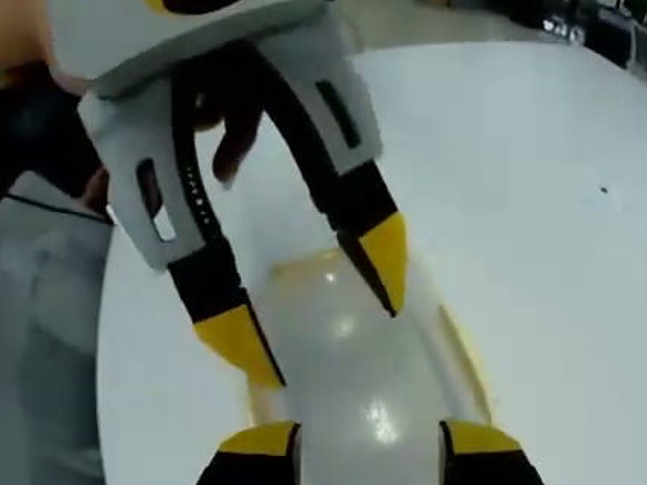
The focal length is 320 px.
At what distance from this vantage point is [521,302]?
0.215 m

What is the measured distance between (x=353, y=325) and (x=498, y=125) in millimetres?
325

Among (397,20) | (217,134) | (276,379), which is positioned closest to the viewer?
(276,379)

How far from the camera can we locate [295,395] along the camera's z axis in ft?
0.689

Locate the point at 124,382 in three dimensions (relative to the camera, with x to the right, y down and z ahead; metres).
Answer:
(-0.192, 0.122, 0.240)

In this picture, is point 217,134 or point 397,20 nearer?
point 217,134

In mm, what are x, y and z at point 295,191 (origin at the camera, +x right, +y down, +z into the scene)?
(-30, -54, 339)

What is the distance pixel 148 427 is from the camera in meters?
0.210

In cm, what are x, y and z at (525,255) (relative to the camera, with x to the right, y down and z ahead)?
(17.3, 0.9, 23.9)

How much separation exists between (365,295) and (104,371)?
269 mm

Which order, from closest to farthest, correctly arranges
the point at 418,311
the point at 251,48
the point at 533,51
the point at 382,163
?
1. the point at 251,48
2. the point at 418,311
3. the point at 382,163
4. the point at 533,51

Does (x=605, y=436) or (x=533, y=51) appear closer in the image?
(x=605, y=436)

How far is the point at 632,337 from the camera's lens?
0.167m

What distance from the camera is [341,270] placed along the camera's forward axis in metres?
0.266

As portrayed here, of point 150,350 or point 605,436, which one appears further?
point 150,350

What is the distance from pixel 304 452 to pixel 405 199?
23.8cm

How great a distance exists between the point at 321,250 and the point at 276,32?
0.208 meters

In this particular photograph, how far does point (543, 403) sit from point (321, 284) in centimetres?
19.6

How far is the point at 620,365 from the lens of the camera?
158mm

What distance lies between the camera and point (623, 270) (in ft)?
0.672

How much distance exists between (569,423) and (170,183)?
10.48 inches

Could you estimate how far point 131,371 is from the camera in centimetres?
24.5

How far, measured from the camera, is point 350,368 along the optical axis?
0.215 metres
